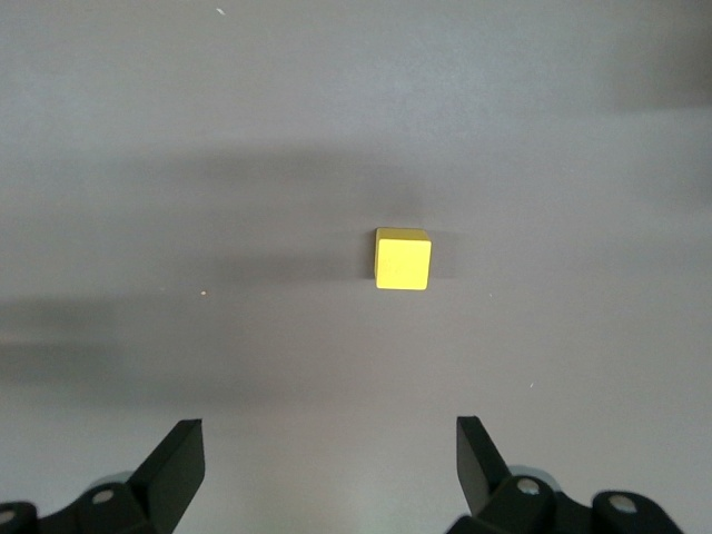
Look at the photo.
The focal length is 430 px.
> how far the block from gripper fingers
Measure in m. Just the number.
0.267
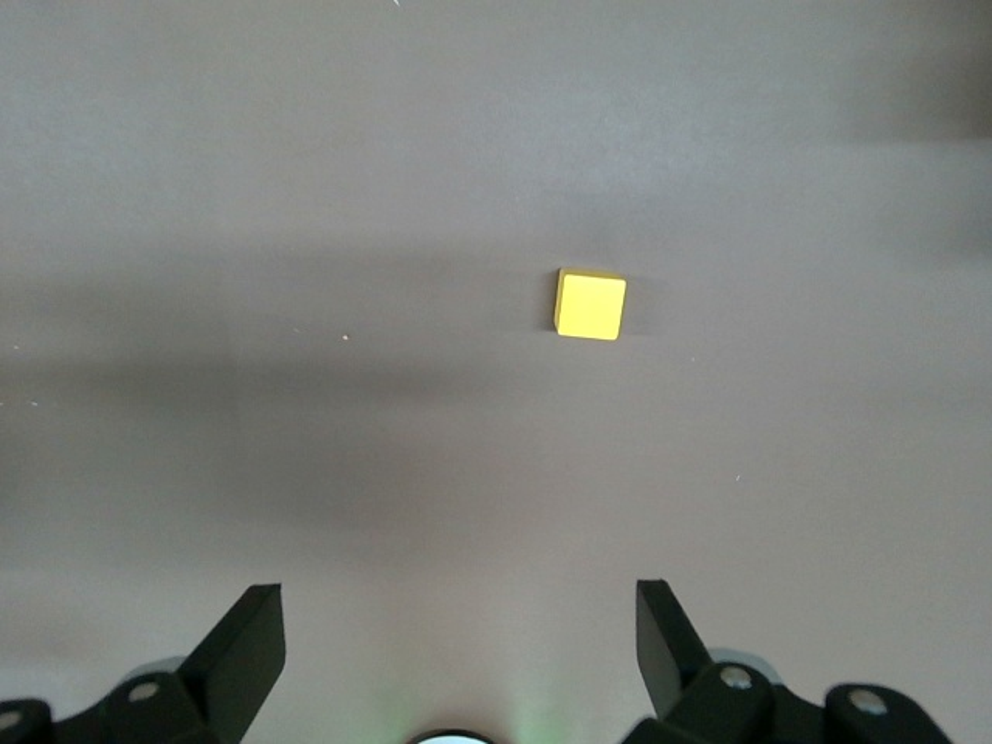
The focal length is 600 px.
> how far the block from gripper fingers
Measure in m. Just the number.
0.352
